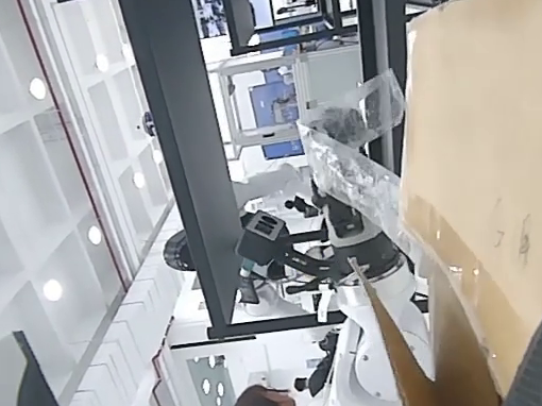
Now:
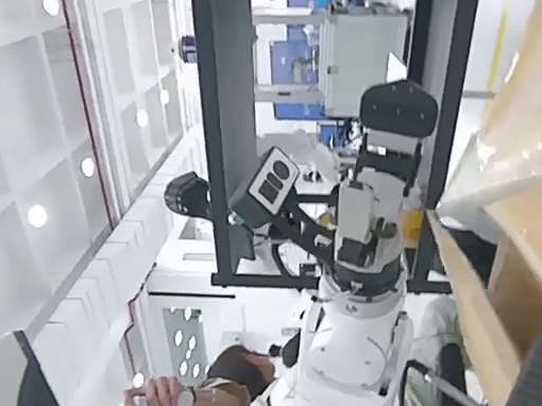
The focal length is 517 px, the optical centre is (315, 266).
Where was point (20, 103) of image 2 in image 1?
[22, 186]
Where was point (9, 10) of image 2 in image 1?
out of view
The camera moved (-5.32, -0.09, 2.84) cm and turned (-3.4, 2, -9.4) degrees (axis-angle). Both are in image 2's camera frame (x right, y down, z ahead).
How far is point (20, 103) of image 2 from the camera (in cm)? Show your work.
Same point in image 1: (22, 186)
Lens distortion: too large to triangulate
Depth by eye ≈ 475.0 cm
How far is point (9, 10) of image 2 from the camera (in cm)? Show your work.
Same point in image 1: out of view, so can't triangulate
Depth by eye ≈ 457.1 cm
